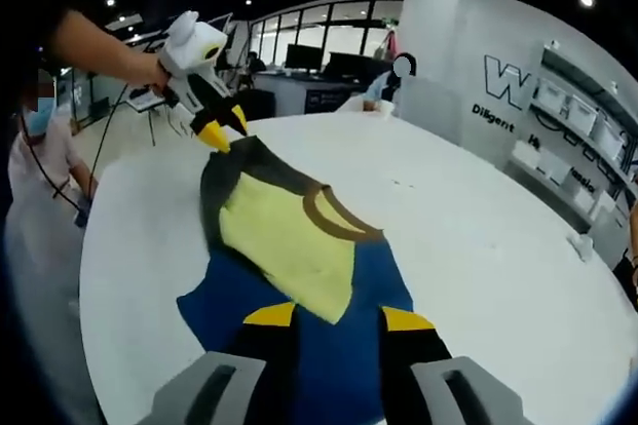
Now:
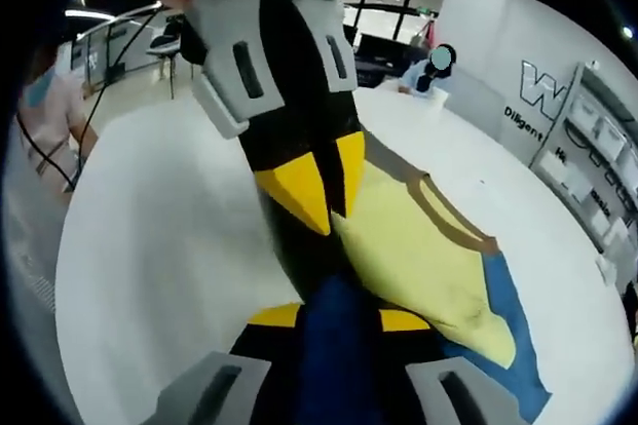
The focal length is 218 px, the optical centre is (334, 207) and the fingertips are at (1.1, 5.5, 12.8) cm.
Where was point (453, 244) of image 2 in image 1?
[330, 237]
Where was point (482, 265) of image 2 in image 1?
[354, 250]
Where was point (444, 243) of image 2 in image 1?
[318, 236]
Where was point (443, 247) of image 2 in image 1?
[315, 238]
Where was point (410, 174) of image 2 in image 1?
[310, 187]
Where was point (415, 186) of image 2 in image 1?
[311, 197]
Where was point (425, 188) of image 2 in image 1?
[321, 197]
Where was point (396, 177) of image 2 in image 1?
[295, 191]
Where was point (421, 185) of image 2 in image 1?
[318, 195]
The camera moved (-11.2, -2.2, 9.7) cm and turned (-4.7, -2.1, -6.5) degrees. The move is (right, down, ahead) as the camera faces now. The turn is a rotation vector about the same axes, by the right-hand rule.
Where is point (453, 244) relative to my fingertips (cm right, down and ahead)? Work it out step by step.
Match in image 1: (330, 237)
Lens distortion: too large to triangulate
Depth ≈ 18.2 cm
Right of the camera ≈ 11.2 cm
Down from the camera ≈ 3.5 cm
Offset = (right, down, depth) - fingertips = (11.2, 3.5, 18.2) - (1.1, 5.5, 12.8) = (10.1, -2.0, 5.4) cm
Would closing now pinch that exact spot? no
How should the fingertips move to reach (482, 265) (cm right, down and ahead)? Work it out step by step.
Match in image 1: (354, 250)
Lens distortion: too large to triangulate
Depth ≈ 17.1 cm
Right of the camera ≈ 14.3 cm
Down from the camera ≈ 5.6 cm
Offset = (right, down, depth) - fingertips = (14.3, 5.6, 17.1) - (1.1, 5.5, 12.8) = (13.2, 0.1, 4.3) cm
Would closing now pinch that exact spot? no
